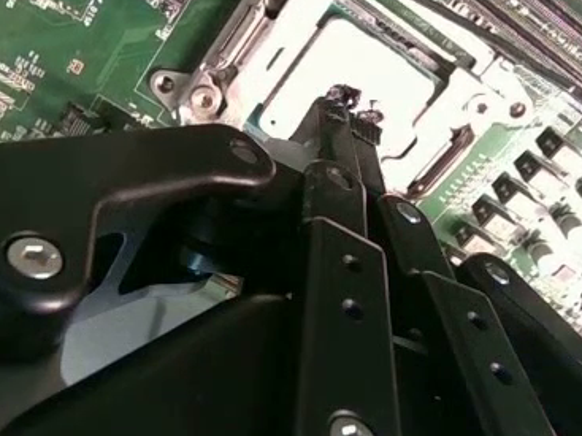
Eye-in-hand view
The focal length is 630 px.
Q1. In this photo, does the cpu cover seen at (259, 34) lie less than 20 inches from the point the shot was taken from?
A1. Yes.

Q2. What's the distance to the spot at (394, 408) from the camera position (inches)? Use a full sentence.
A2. Measured from the camera, the spot at (394, 408) is 2.9 inches away.

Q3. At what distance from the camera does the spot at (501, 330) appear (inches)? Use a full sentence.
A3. The distance from the camera to the spot at (501, 330) is 3.7 inches.

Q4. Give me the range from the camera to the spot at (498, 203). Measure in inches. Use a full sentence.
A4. The camera's distance to the spot at (498, 203) comes out to 8.3 inches.

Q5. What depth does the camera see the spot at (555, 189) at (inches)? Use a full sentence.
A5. The camera's distance to the spot at (555, 189) comes out to 8.0 inches.

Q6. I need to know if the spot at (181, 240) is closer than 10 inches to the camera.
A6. Yes.

